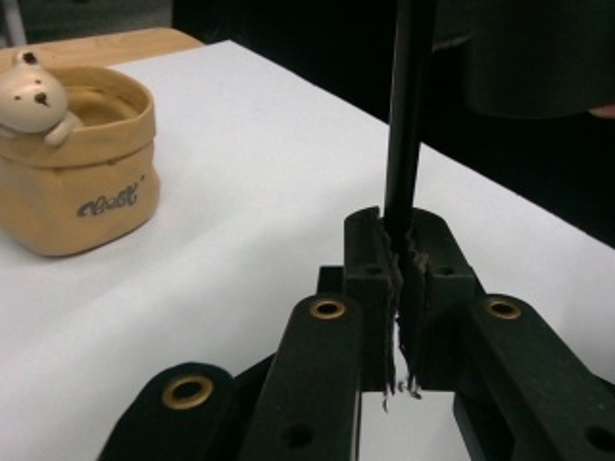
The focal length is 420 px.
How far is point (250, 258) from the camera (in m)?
0.266
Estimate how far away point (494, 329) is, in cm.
6.9
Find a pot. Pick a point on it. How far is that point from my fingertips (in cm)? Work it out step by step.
Where the fingertips would meet: pixel (387, 258), depth ≈ 11.4 cm
Pot: pixel (68, 183), depth ≈ 20.0 cm
Ahead = object depth - fingertip depth = 20.0 - 11.4 = 8.6 cm
Right of the fingertips ≈ -14.7 cm
Down from the fingertips ≈ -3.0 cm
Distance = √(ahead² + right² + down²) = √(8.6² + (-14.7)² + (-3.0)²) = 17.3 cm
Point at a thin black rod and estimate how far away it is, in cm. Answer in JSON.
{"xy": [408, 114], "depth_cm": 8.3}
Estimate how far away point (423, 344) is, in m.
0.083
